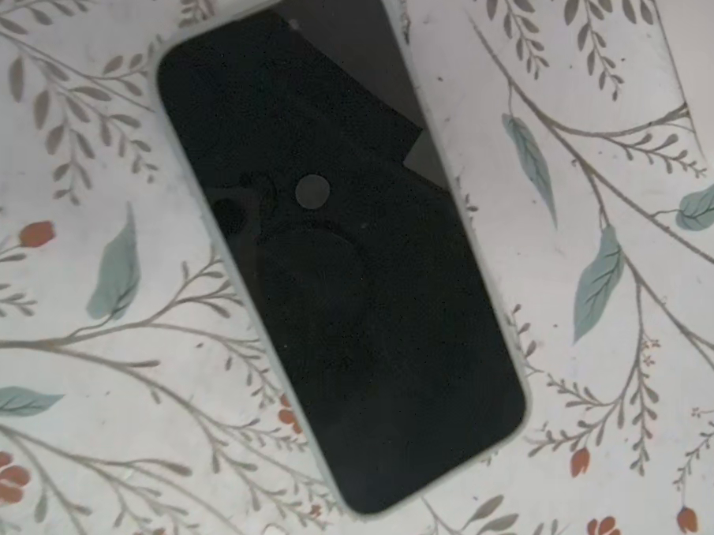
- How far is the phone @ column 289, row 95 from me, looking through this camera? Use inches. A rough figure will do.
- About 6in from the camera.
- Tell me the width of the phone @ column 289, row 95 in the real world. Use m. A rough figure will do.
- Just about 0.07m.
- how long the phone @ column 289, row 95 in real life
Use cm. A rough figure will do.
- I'd say 14cm.
